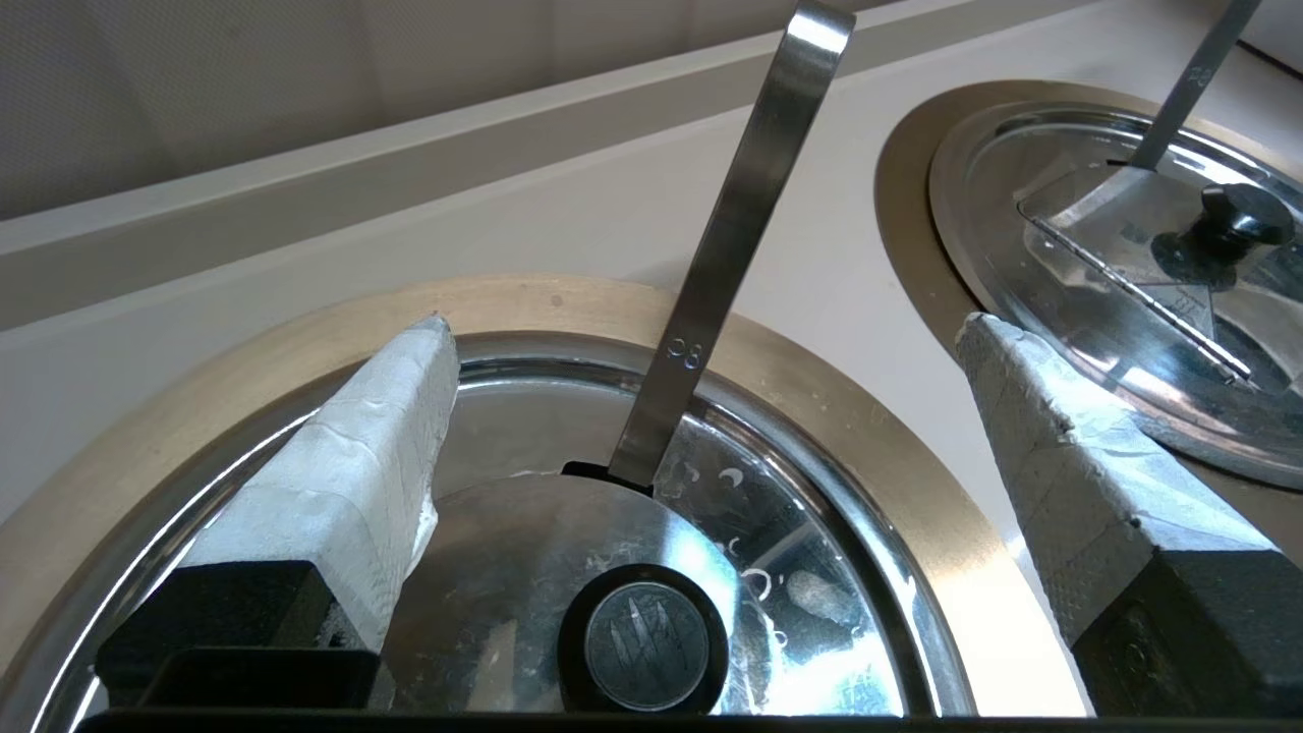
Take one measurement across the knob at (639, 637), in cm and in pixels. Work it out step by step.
True span: about 4.4 cm
Opposite edges: (559, 636), (727, 640)
Span in the image = sqrt((727 - 559)^2 + (640 - 636)^2) = 168 px
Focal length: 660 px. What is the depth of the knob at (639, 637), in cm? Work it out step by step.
Distance from the camera = focal length * true span / span in the image = 660 * 4.4 / 168 = 17.3 cm
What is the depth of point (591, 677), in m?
0.16
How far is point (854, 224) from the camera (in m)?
0.31
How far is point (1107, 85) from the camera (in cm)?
43.3
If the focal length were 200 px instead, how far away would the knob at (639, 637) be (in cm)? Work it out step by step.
Distance from the camera = focal length * true span / span in the image = 200 * 4.4 / 168 = 5.2 cm
